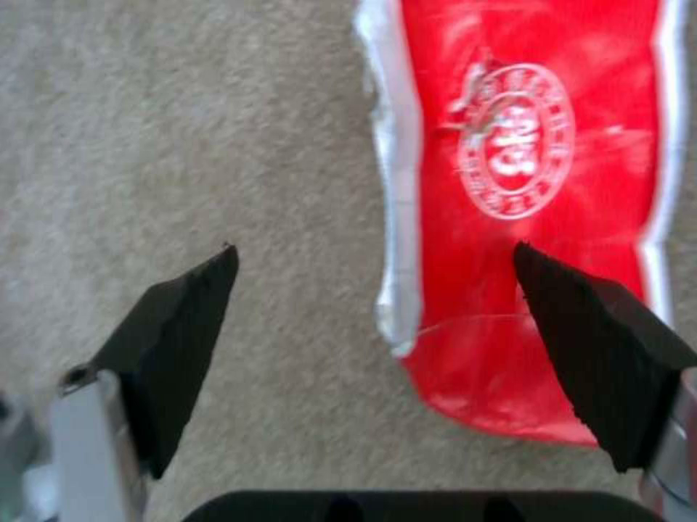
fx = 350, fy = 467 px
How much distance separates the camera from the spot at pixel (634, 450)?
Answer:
Approx. 0.076 m
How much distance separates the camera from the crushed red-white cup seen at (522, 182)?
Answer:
Approx. 0.131 m
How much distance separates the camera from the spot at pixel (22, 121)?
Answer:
Approx. 0.273 m
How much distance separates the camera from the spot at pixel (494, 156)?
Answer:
Approx. 0.131 m
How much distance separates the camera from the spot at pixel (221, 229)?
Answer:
Approx. 0.209 m
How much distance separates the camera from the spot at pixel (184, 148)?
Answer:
Approx. 0.216 m
